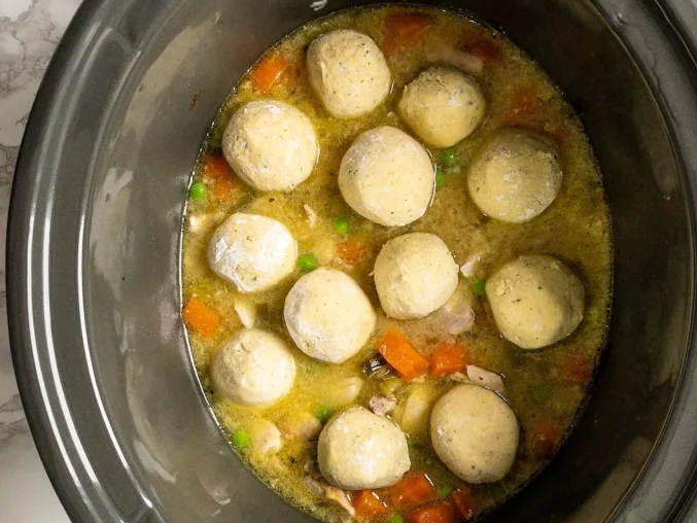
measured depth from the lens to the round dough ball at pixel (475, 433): 0.61 m.
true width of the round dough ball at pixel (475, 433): 0.04 m.
